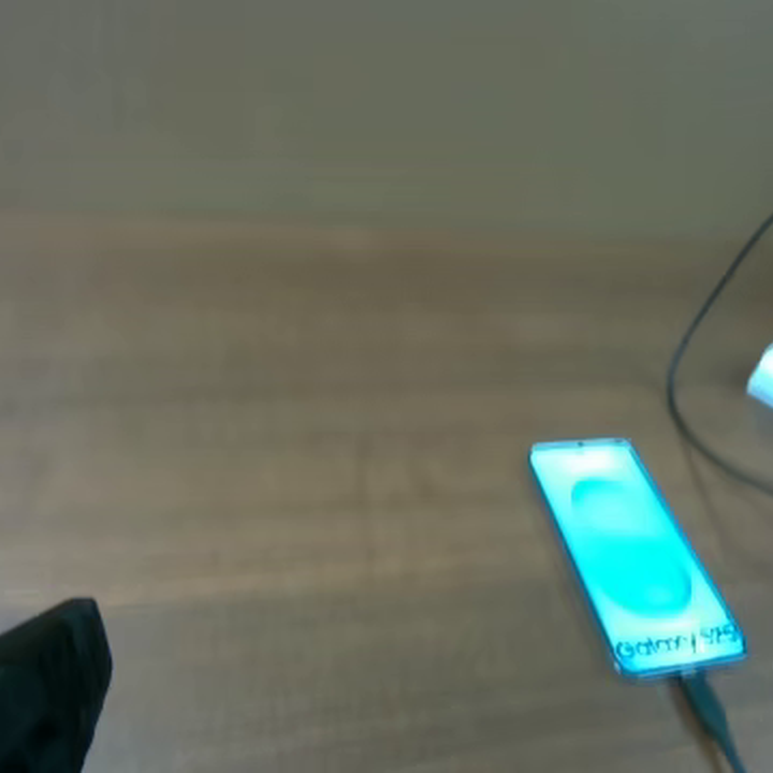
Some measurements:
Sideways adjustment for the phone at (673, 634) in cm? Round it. right: 11
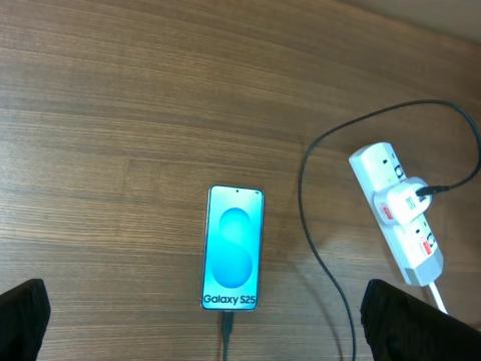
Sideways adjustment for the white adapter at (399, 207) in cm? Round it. right: 24
